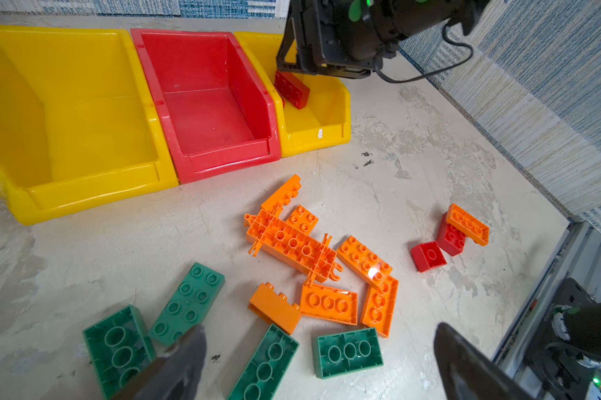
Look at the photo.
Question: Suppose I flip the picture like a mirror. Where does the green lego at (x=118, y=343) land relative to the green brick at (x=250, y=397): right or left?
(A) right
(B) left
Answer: A

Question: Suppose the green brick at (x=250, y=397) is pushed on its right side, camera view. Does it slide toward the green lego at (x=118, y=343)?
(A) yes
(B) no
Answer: A

